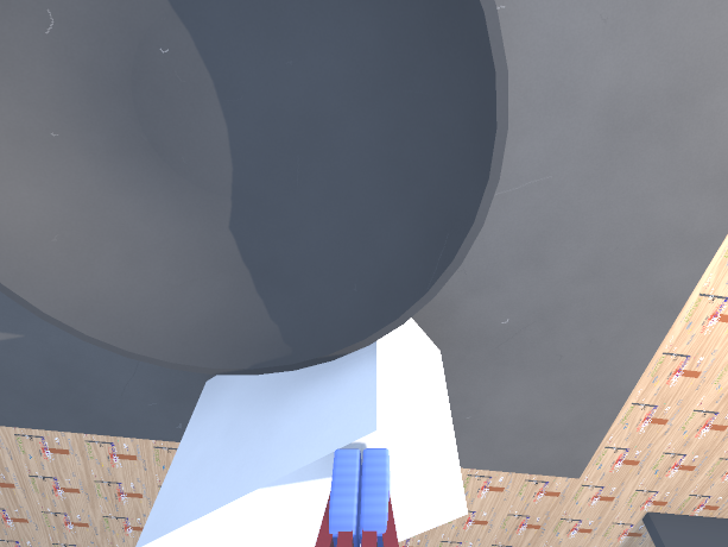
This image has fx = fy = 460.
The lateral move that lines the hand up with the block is 2.6 centimeters left.
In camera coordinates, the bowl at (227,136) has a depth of 16.0 centimeters.
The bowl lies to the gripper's left.
